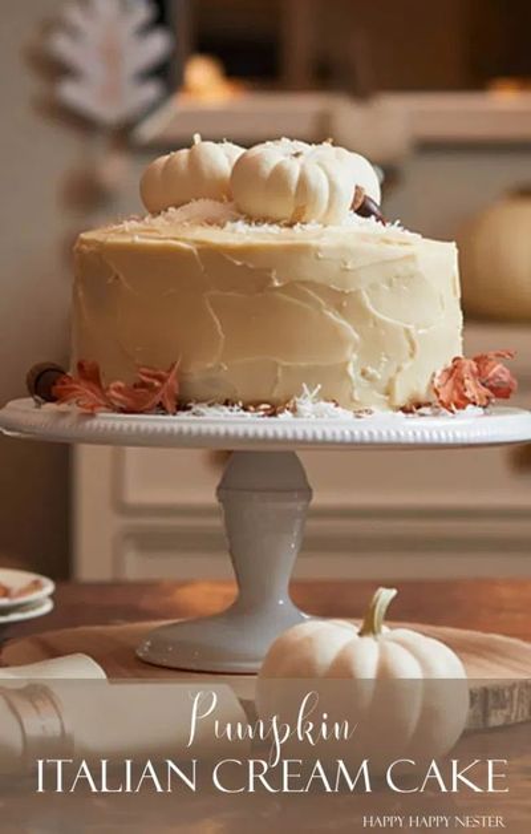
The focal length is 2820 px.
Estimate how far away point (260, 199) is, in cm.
158.0
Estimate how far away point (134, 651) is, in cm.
161.3
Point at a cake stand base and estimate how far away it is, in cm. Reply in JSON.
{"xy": [256, 569], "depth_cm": 161.3}
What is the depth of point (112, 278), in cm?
161.2
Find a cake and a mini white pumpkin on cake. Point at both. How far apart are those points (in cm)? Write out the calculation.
Cake: at (267, 283), depth ~ 158.1 cm
Mini white pumpkin on cake: at (300, 182), depth ~ 156.9 cm
Gap across the image ~ 5.9 cm
Depth gap = 158.1 - 156.9 = 1.2 cm
Total distance = sqrt(gap across the image**2 + depth gap**2) = sqrt(5.9**2 + 1.2**2) = 6.0 cm
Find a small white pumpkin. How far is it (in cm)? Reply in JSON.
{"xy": [371, 684], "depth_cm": 130.7}
